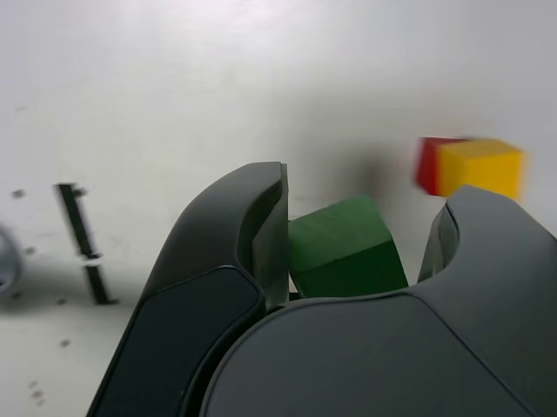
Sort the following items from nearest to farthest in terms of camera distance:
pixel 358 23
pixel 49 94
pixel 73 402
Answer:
1. pixel 358 23
2. pixel 49 94
3. pixel 73 402

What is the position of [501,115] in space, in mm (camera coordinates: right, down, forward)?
(189, -78, 281)

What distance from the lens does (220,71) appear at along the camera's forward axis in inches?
10.93

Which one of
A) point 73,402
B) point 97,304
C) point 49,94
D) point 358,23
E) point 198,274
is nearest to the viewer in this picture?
point 198,274

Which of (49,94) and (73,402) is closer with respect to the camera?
(49,94)

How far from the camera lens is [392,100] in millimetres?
281

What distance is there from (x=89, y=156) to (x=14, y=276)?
0.576ft

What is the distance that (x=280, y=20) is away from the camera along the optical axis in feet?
0.852

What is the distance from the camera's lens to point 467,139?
290mm

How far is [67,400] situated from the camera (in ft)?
1.512

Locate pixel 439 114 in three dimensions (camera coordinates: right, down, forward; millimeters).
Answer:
(137, -80, 283)

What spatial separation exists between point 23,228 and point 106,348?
0.175 metres

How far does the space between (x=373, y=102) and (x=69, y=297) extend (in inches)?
15.13

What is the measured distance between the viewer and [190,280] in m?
0.074

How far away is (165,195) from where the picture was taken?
12.87 inches

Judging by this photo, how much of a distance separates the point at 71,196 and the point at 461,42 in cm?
37.1

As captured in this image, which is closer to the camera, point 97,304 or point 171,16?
point 171,16

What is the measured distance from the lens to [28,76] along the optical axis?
28.6 cm

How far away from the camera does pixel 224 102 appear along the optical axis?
0.288 m

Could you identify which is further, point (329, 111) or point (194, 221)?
point (329, 111)

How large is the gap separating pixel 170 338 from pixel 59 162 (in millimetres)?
321

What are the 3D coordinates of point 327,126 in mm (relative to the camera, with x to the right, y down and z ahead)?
(45, -71, 292)

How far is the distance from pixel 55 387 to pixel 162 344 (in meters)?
0.519
